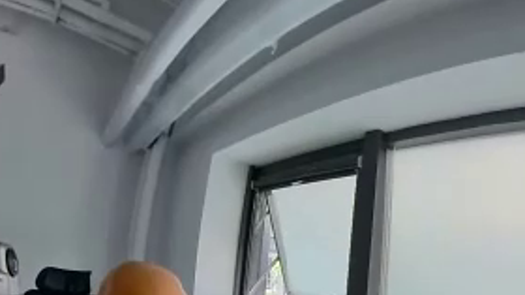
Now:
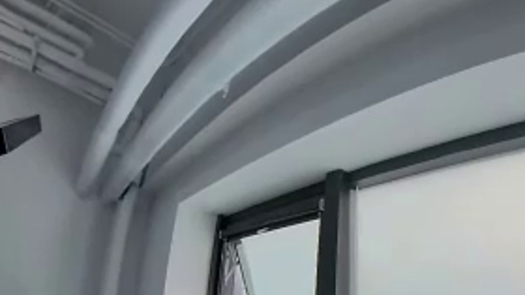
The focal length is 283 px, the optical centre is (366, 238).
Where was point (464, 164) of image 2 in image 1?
[497, 136]
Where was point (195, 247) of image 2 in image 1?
[228, 196]
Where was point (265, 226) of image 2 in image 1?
[299, 179]
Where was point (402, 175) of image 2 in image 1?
[438, 140]
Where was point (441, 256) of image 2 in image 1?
[470, 219]
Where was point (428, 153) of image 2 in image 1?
[465, 122]
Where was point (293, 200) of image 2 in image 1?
[329, 155]
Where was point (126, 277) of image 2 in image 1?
[155, 225]
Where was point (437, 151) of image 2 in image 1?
[475, 121]
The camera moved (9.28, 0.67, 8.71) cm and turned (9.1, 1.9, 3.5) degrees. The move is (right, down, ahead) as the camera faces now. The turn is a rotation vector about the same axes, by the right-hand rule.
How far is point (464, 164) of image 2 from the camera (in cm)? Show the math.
Match in image 1: (497, 136)
Lens distortion: too large to triangulate
Depth ≈ 90.8 cm
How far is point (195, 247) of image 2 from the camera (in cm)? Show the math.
Match in image 1: (228, 196)
Lens distortion: too large to triangulate
Depth ≈ 144.0 cm
